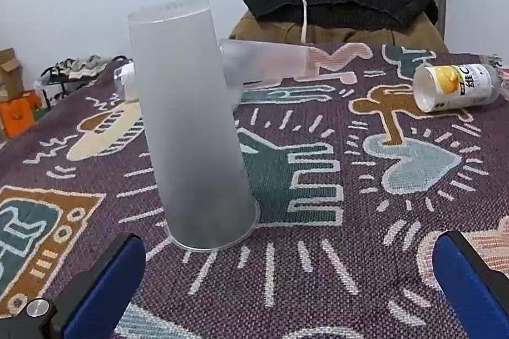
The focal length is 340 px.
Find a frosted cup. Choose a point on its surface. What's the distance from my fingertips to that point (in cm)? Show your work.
Where the fingertips would meet: at (290, 230), depth ≈ 12.9 cm
Frosted cup: at (209, 206), depth ≈ 25.3 cm
Ahead = object depth − fingertip depth = 25.3 − 12.9 = 12.4 cm
Right of the fingertips ≈ -6.1 cm
Down from the fingertips ≈ 1.7 cm
Total distance = √(ahead² + right² + down²) = √(12.4² + (-6.1)² + 1.7²) = 13.9 cm
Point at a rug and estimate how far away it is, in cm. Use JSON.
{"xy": [327, 317], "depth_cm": 20.6}
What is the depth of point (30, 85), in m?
2.117
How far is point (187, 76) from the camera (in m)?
0.214
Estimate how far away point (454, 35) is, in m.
1.638
